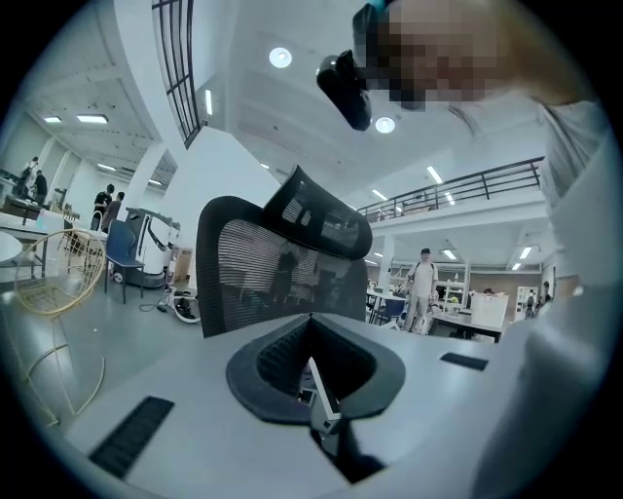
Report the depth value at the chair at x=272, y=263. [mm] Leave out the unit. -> 292
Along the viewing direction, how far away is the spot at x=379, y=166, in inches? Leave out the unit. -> 206.0
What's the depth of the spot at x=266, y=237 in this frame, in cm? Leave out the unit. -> 28.7
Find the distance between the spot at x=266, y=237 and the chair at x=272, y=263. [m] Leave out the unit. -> 0.055
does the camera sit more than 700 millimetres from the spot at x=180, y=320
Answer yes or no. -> Yes
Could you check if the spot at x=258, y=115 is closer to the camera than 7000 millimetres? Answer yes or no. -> Yes
